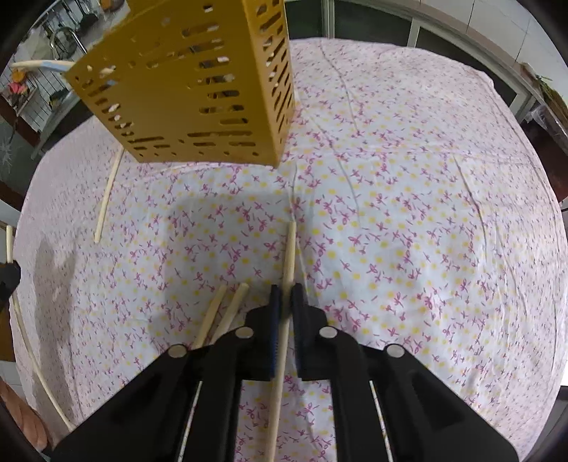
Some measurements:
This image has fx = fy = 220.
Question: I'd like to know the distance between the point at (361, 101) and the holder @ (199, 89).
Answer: Measured point to point, the point at (361, 101) and the holder @ (199, 89) are 5.7 inches apart.

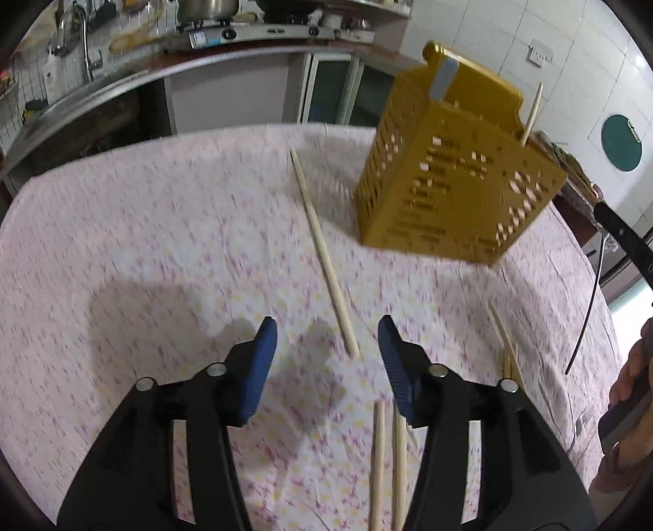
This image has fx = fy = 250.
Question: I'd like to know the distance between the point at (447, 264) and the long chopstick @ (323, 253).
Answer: Measured point to point, the point at (447, 264) and the long chopstick @ (323, 253) are 4.6 inches apart.

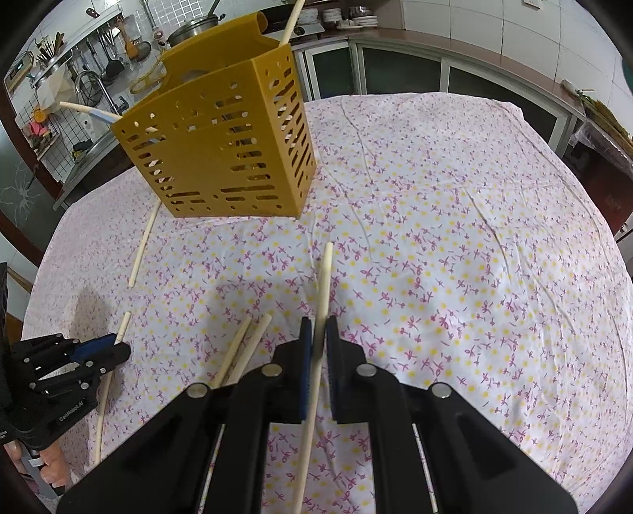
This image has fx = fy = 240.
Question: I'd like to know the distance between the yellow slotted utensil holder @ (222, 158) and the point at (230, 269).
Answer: Measured point to point, the yellow slotted utensil holder @ (222, 158) and the point at (230, 269) are 3.3 inches apart.

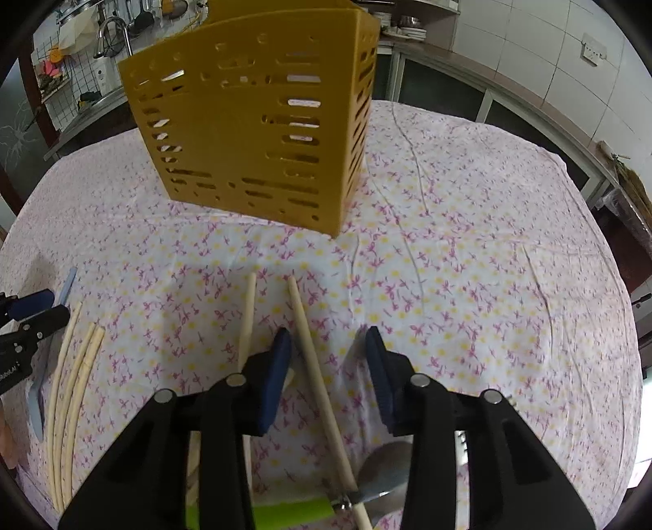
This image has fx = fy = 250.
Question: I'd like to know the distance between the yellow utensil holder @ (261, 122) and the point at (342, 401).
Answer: Measured point to point, the yellow utensil holder @ (261, 122) and the point at (342, 401) are 5.5 inches apart.

